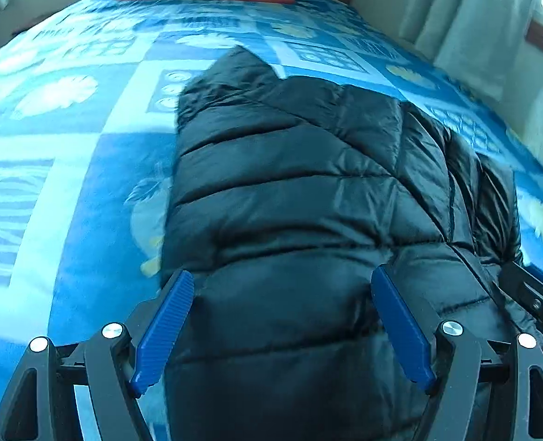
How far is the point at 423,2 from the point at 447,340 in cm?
97.4

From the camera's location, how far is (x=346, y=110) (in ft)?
0.524

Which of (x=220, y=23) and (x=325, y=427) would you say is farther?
(x=220, y=23)

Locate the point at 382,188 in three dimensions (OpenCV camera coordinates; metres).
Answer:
(0.055, -0.015, 0.133)

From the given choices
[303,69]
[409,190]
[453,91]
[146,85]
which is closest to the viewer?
[409,190]

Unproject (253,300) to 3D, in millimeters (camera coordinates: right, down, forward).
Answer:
(-7, 31, 107)

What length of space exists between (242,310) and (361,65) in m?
0.619

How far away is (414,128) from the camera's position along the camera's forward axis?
15.2 cm

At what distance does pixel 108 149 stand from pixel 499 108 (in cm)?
81.4

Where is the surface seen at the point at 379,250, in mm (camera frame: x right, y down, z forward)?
(48, 14, 120)

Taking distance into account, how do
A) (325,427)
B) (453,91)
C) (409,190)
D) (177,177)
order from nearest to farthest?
(325,427) → (409,190) → (177,177) → (453,91)

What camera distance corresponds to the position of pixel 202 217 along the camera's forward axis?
0.437 feet

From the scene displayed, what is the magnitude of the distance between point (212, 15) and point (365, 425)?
89.9 cm

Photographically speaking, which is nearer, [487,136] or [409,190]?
[409,190]

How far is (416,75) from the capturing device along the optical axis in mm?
607

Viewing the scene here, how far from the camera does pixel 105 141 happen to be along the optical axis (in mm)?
243

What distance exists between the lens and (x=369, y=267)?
0.375 feet

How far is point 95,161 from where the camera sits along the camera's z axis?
0.225 m

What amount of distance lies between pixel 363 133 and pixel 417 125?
0.132ft

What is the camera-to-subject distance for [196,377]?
95mm

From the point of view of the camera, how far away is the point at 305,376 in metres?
0.090

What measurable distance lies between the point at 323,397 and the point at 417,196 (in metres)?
0.107
